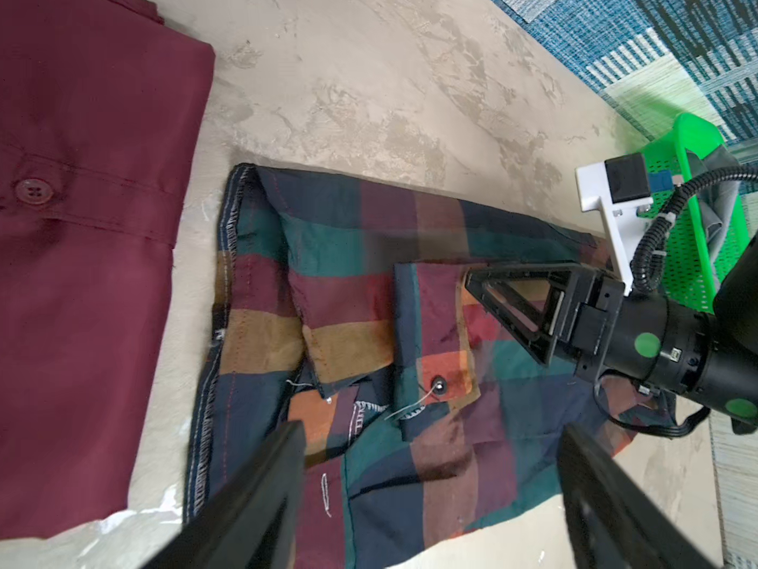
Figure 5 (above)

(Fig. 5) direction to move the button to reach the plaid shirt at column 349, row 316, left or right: right
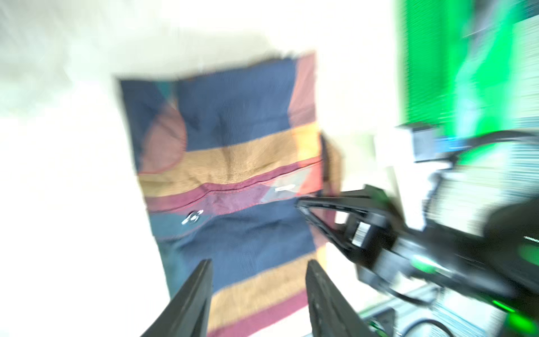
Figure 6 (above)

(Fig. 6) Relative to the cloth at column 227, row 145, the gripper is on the right.
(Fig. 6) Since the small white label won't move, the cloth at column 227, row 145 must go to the right in the image to meet it.
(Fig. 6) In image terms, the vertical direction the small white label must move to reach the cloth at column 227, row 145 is up.
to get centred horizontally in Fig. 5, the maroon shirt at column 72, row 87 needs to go right.
